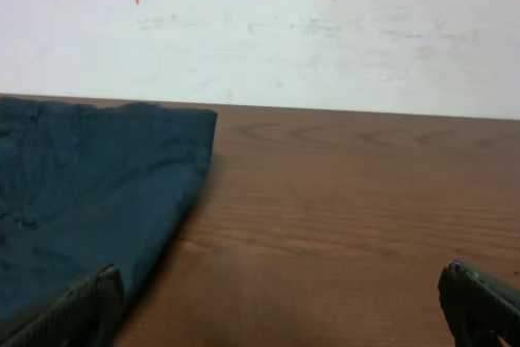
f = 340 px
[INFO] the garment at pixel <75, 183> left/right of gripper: left
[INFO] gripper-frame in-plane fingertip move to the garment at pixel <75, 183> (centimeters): left: 20.1 and down: 9.2
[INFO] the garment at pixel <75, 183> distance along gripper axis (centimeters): 21.2
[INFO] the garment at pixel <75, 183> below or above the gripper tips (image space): above
